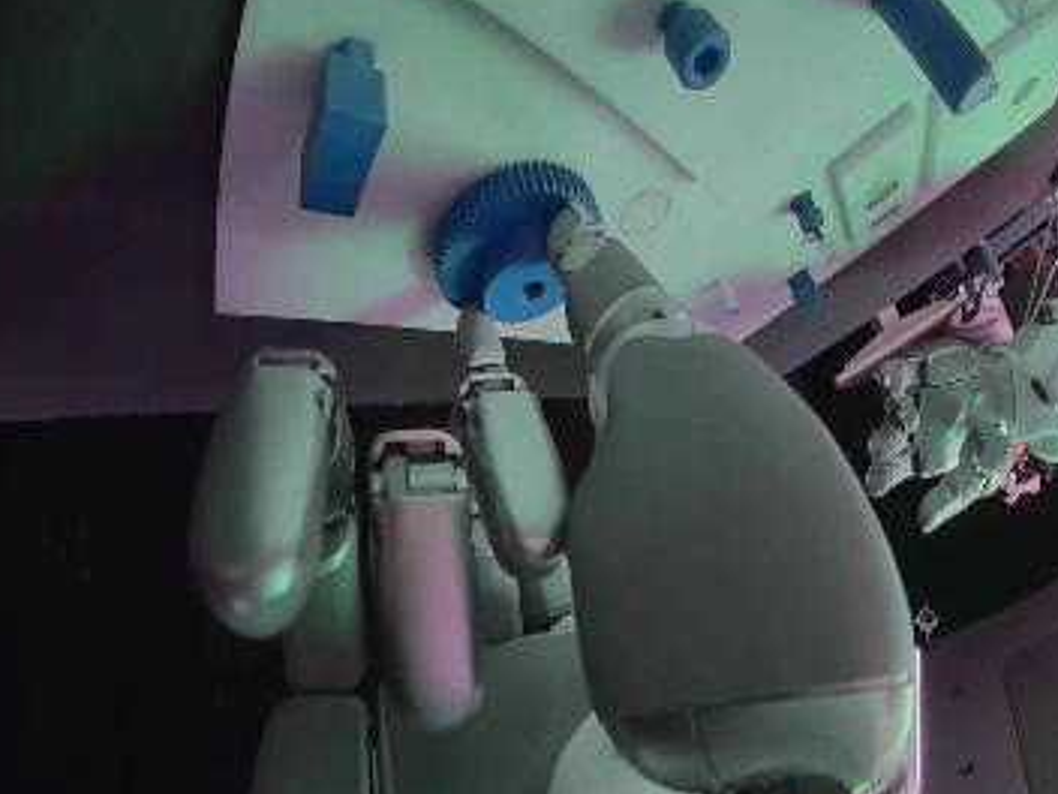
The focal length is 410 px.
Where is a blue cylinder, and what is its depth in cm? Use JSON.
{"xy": [698, 46], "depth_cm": 7.0}
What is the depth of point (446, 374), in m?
0.23
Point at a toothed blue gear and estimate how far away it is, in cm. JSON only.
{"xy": [491, 236], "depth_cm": 12.2}
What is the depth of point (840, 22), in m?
0.09
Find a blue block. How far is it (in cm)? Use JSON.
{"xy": [347, 130], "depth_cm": 6.0}
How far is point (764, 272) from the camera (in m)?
0.26
